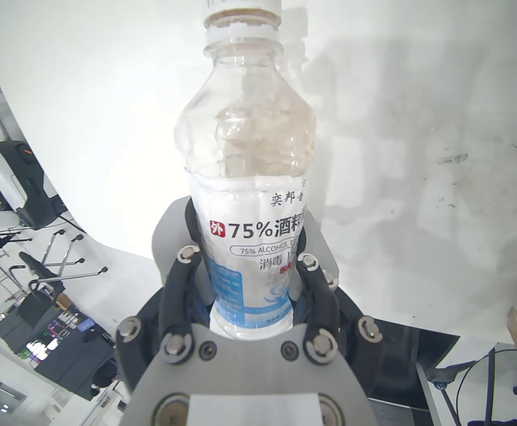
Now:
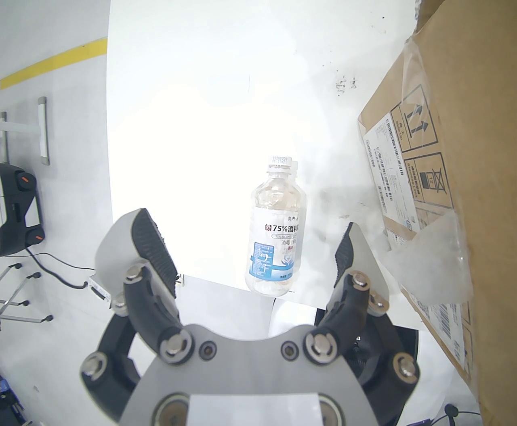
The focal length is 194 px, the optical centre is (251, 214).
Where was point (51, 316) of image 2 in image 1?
[105, 268]
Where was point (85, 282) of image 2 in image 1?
hidden
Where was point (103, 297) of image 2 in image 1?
hidden
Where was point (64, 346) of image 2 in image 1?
[125, 288]
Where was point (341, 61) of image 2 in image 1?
out of view
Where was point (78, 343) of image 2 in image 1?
[135, 285]
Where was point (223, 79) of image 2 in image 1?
out of view
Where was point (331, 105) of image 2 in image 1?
out of view
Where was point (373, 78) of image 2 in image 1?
out of view
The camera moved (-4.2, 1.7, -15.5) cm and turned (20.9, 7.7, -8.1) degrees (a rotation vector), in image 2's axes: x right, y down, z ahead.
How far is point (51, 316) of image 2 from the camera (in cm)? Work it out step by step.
Same point in image 1: (105, 268)
Lens distortion: too large to triangulate
Depth by eye ≈ 165.0 cm
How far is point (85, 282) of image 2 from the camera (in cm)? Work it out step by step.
Same point in image 1: hidden, so can't triangulate
Depth by eye ≈ 136.6 cm
